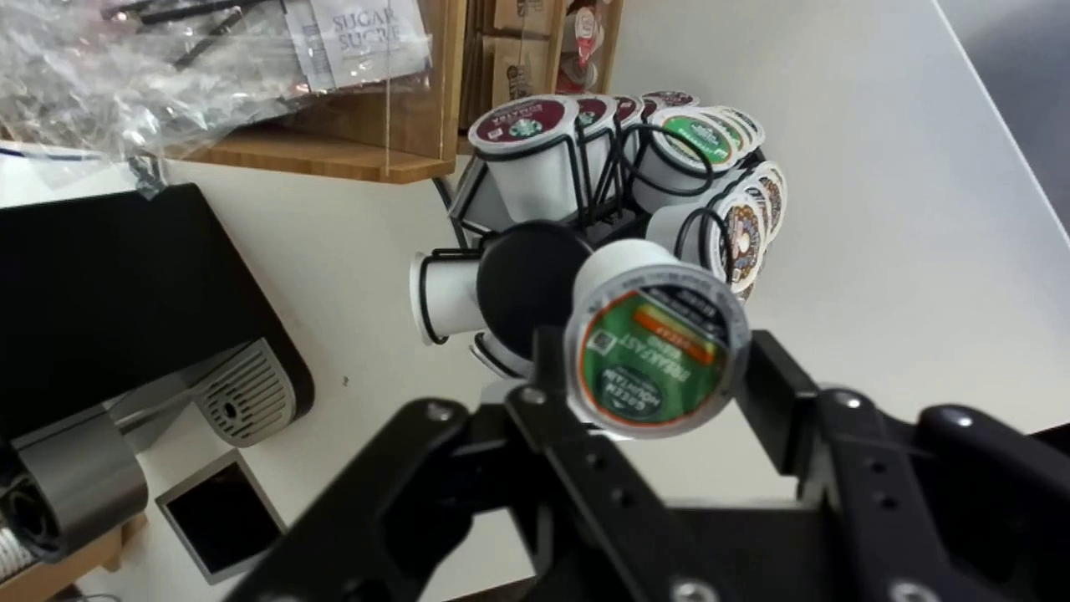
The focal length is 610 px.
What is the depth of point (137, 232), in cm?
71.2
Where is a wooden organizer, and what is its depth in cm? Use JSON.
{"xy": [401, 163], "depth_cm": 33.5}
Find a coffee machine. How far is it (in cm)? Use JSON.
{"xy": [126, 285], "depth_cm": 67.1}
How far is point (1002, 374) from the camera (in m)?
0.500
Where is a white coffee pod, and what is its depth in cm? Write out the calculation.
Location: (652, 347)
Edge pixels: (637, 439), (673, 256)
Size in the image = sqrt((673 - 637)^2 + (439 - 256)^2) = 187 px
Actual size: about 5.1 cm
Depth = focal length * actual size / size in the image = 610 * 5.1 / 187 = 16.6 cm
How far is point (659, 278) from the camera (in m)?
0.154
